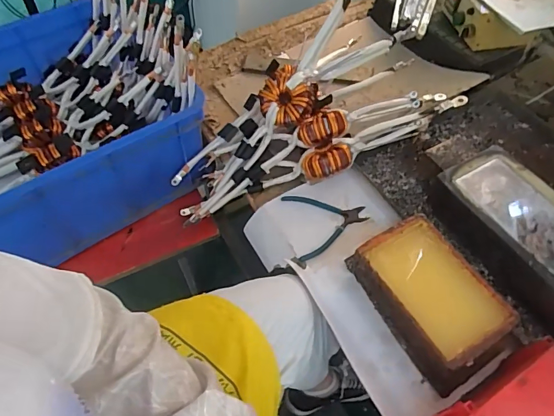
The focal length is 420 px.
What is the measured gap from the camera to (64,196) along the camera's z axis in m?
0.655

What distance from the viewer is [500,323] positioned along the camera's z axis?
1.841 ft

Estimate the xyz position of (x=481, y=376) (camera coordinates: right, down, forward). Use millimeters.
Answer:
(280, 230, 573)

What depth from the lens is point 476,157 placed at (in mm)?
701

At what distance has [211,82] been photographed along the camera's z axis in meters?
0.977

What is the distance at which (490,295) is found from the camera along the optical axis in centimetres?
58.0

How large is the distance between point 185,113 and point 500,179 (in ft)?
1.715

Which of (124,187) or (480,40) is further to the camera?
(480,40)

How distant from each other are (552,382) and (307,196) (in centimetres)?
43.1

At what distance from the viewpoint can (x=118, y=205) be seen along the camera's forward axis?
2.433 ft

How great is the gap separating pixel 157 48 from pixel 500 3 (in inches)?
27.94

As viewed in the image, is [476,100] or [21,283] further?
[476,100]

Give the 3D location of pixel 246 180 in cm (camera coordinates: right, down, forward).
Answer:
(-5.5, -5.0, 76.4)

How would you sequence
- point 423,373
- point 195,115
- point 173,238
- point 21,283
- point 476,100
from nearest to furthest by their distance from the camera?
1. point 21,283
2. point 423,373
3. point 195,115
4. point 173,238
5. point 476,100

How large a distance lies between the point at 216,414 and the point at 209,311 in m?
0.229

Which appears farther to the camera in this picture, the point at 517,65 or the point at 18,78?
the point at 517,65

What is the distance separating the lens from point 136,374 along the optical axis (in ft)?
1.190

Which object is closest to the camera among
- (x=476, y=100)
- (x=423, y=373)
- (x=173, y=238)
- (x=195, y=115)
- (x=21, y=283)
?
(x=21, y=283)

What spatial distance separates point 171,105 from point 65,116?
24.1 cm

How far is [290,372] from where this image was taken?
0.570 meters

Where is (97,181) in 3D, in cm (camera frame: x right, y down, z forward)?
(-29.3, -4.3, 68.3)

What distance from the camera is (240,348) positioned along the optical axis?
1.787 ft

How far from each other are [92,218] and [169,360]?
0.422m
